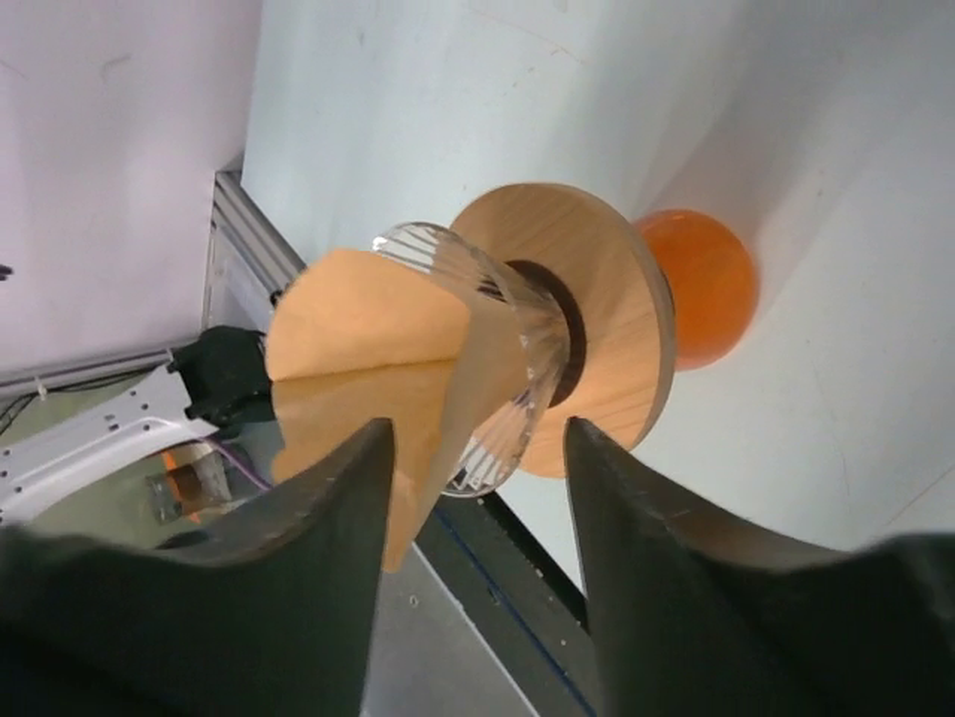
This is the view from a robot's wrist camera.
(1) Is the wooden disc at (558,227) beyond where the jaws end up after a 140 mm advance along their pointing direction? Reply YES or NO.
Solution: NO
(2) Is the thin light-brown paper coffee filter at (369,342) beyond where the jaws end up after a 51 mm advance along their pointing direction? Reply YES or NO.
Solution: NO
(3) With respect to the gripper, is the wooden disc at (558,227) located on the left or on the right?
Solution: right
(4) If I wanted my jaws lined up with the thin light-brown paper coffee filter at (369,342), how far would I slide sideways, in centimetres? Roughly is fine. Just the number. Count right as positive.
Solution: -3
